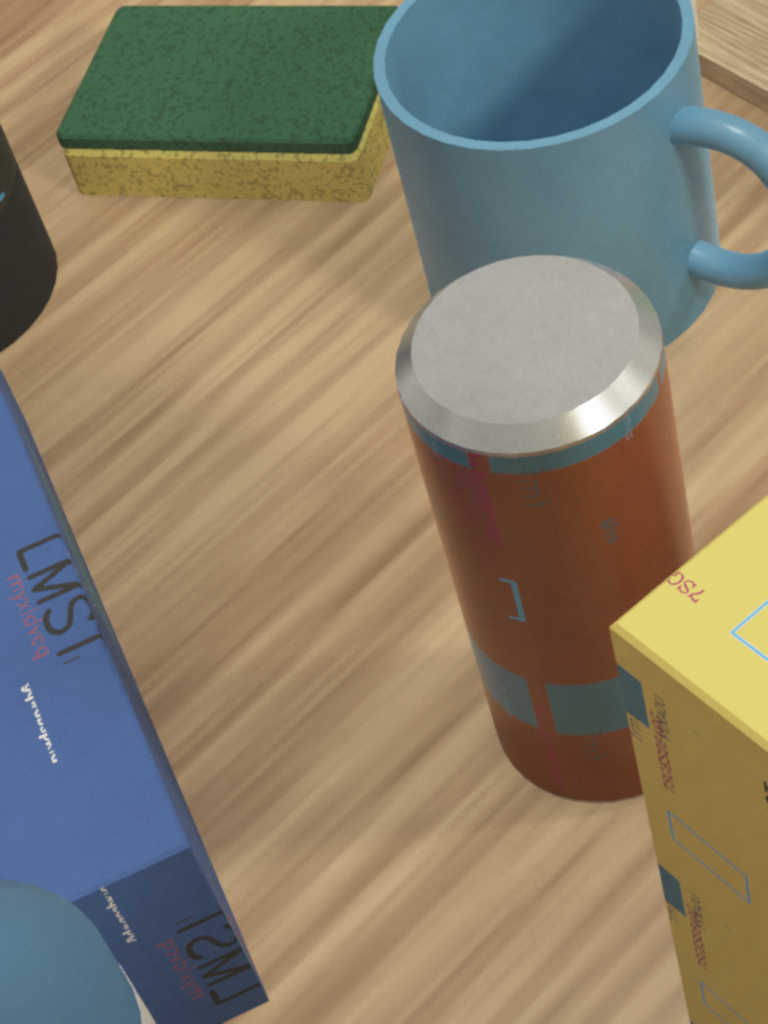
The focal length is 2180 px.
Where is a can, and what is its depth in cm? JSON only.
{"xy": [549, 496], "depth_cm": 42.2}
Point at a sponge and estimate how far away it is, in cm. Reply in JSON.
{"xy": [231, 104], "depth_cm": 66.2}
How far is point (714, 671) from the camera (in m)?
0.270
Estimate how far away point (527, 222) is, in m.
0.555
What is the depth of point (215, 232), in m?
0.667
